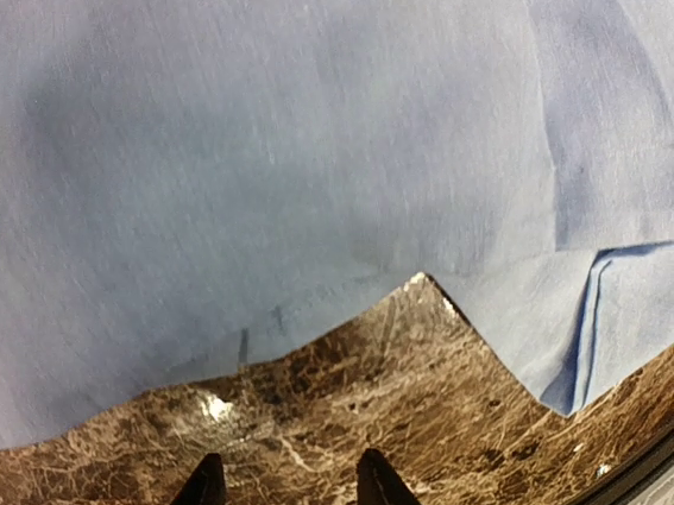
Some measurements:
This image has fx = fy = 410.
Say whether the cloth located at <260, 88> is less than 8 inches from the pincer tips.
yes
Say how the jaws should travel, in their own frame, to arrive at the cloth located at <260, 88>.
left 0.3 inches, up 3.4 inches, forward 1.1 inches
